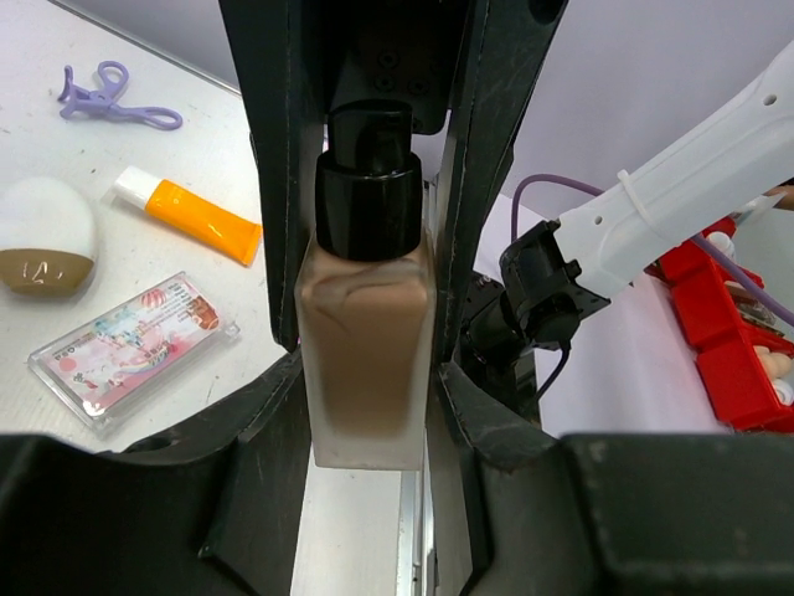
Which has less clearance from the photo's top edge, the tan bottle seen at (365, 292) or the dark cap seen at (367, 189)?
(A) the tan bottle
(B) the dark cap
Answer: B
If fog creeps into the image from the bottom edge, which of the tan bottle seen at (365, 292) or the dark cap seen at (367, 189) is swallowed first?
(A) the dark cap
(B) the tan bottle
Answer: B
